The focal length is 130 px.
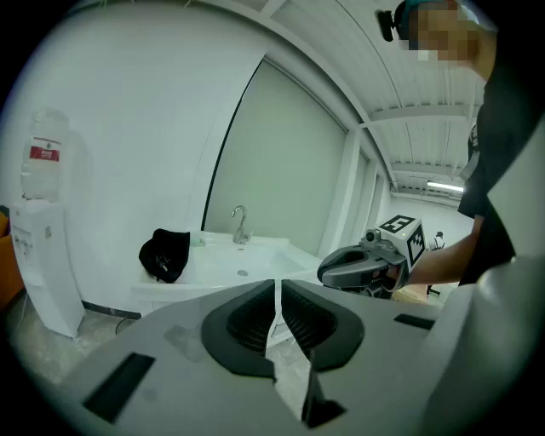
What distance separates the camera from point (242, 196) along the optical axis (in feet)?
3.269

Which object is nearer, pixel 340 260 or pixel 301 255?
pixel 340 260

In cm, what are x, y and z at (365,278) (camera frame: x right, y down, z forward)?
(13.2, 8.8, 15.2)

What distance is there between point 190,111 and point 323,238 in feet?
6.309

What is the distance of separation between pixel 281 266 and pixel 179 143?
1.007 meters

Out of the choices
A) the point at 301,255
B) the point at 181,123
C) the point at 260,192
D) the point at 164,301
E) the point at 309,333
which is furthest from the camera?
the point at 260,192

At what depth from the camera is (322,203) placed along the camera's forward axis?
1588 mm

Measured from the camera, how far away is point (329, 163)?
152.8cm

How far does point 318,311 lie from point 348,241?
2.658 meters

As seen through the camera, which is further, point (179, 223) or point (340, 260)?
point (179, 223)

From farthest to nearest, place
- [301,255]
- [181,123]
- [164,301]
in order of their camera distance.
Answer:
[301,255] → [181,123] → [164,301]

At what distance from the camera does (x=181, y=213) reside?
26.19 inches

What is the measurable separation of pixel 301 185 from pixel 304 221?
1.383 ft

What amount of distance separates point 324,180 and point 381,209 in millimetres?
2394

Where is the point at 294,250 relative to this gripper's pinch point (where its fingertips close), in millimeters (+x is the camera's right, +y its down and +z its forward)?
(157, 220, 909)

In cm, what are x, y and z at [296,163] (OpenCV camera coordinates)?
(23.1, -53.9, 123.4)

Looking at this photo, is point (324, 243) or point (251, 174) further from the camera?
point (324, 243)

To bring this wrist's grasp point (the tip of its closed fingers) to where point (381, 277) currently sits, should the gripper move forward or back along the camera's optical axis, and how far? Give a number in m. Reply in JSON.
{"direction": "forward", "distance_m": 0.047}

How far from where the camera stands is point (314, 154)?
1.356m

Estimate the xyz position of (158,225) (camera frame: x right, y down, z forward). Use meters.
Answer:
(-0.665, 0.047, 0.599)

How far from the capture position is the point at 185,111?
53.6 centimetres

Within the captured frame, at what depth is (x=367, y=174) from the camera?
2175mm

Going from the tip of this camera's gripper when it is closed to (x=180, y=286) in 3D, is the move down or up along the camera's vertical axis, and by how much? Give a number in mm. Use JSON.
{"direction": "down", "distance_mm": 156}

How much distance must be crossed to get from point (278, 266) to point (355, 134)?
2.087 m

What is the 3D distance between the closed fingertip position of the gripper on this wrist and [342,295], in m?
0.054

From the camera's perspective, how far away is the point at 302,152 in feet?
4.097

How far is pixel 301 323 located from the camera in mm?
77
